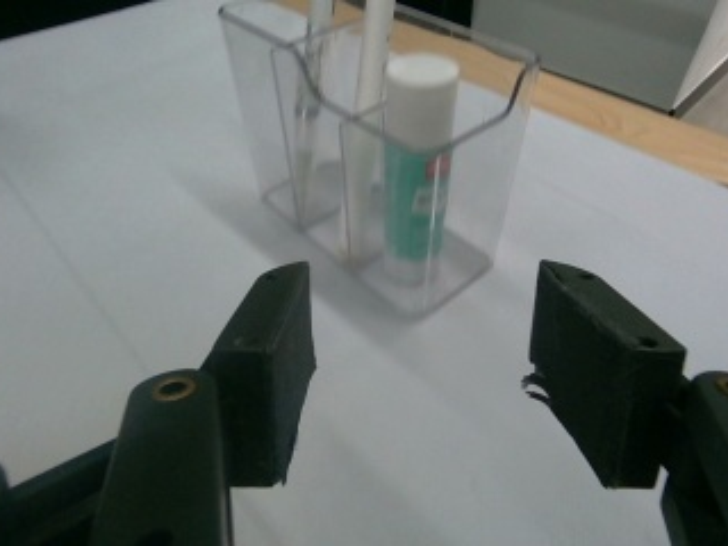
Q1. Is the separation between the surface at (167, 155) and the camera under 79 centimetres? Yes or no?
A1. yes

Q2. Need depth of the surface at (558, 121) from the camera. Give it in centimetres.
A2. approximately 33.6 centimetres

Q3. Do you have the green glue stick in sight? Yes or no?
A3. yes

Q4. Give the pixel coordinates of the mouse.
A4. This photo doesn't show any mouse.

